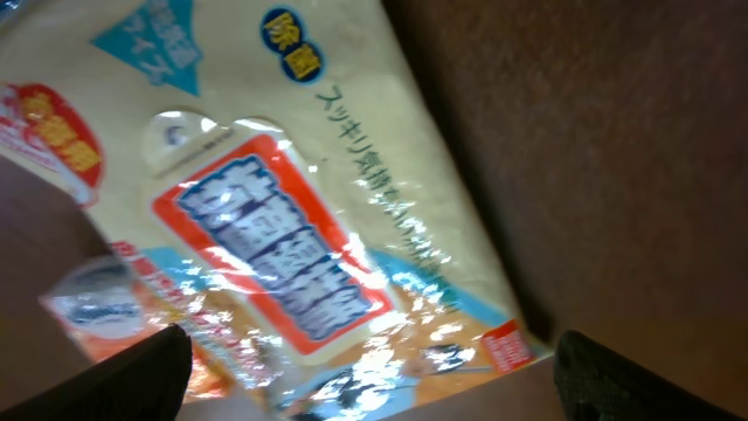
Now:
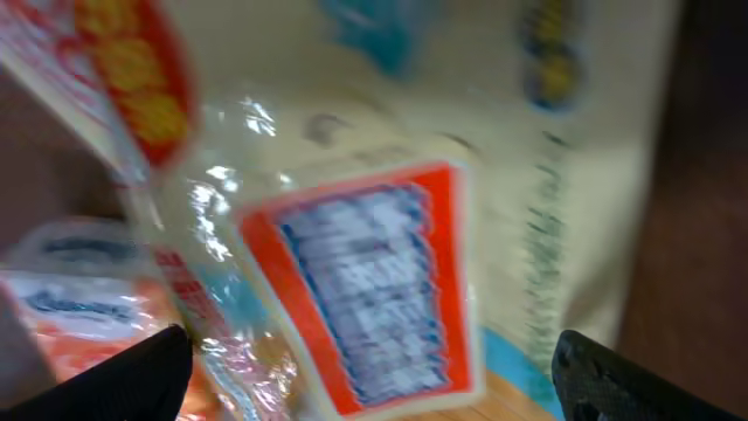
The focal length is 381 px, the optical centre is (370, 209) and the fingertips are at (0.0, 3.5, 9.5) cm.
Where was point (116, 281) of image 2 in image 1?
[119, 287]
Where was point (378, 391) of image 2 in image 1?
[324, 327]
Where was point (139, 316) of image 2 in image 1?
[141, 309]
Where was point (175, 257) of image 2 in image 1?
[131, 248]
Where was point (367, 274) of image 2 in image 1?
[264, 230]
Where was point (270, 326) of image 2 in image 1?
[218, 292]
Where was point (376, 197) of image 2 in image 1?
[235, 170]
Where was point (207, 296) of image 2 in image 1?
[163, 270]
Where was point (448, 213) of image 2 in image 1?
[288, 168]
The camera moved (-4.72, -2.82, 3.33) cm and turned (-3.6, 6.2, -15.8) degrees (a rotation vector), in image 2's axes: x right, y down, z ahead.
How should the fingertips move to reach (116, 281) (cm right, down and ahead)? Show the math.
Same point in image 1: (119, 287)
Lens distortion: small
Without the rotation = (119, 287) rotated by (3.6, -6.2, 15.8) degrees = (47, 186)
Disparity in y = 186 - 281 = -95 px
Pixels from centre = 186 - 209 = -23 px
Depth = (focal length * move down - pixels from centre * move ahead) / disparity = (381 * (-2.82) - (-23) * 3.33) / (-95) = (-1074.42 - (-76.59)) / (-95) = -997.83 / (-95) = 10.5 cm
Right of the camera = (x - centre x) * depth / focal length = (116 - 370) * 10.5 / 381 = -7.0 cm
Down from the camera = (y - centre y) * depth / focal length = (281 - 209) * 10.5 / 381 = 2.0 cm
Offset = (right, down, depth) - fingertips = (-7.0, 2.0, 10.5) - (0.0, 3.5, 9.5) = (-7.0, -1.5, 1.0) cm
If I closed now, would that point be between the fingertips? no
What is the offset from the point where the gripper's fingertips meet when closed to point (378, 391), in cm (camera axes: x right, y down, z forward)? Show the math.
Same point in image 1: (324, 327)
Lens distortion: small
Without the rotation = (324, 327) rotated by (3.6, -6.2, 15.8) degrees = (255, 281)
Disparity in x = 255 - 378 = -123 px
Pixels from centre = 255 - 370 = -115 px
Depth = (focal length * move right - pixels from centre * move ahead) / disparity = (381 * (-4.72) - (-115) * 3.33) / (-123) = (-1798.32 - (-382.95)) / (-123) = -1415.37 / (-123) = 11.5 cm
Right of the camera = (x - centre x) * depth / focal length = (378 - 370) * 11.5 / 381 = 0.2 cm
Down from the camera = (y - centre y) * depth / focal length = (391 - 209) * 11.5 / 381 = 5.5 cm
Offset = (right, down, depth) - fingertips = (0.2, 5.5, 11.5) - (0.0, 3.5, 9.5) = (0.2, 2.0, 2.0) cm
If I closed now, would that point be between the fingertips? no
